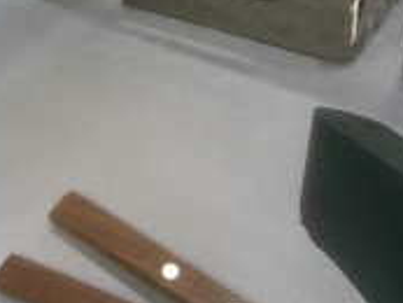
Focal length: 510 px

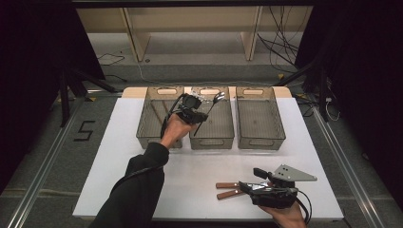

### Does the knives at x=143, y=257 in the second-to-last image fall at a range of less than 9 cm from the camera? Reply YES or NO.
NO

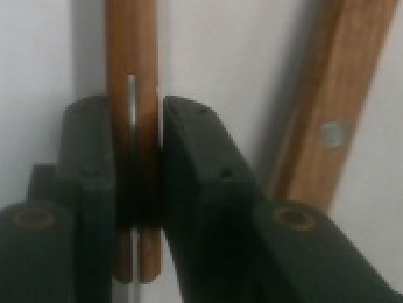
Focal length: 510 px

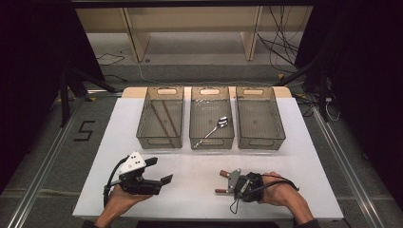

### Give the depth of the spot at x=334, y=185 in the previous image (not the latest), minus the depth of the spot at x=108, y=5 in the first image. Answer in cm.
-20.6 cm

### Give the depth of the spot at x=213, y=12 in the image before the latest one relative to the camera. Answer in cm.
11.6 cm

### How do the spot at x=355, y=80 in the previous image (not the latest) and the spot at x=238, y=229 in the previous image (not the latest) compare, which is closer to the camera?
the spot at x=238, y=229 in the previous image (not the latest)

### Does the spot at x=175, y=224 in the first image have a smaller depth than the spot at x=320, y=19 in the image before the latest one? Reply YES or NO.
NO

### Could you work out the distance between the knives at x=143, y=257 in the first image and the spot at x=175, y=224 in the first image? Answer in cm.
2.6 cm

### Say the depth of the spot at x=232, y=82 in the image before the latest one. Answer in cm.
12.1 cm

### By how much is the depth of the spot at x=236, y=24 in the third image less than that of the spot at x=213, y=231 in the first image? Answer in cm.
9.3 cm

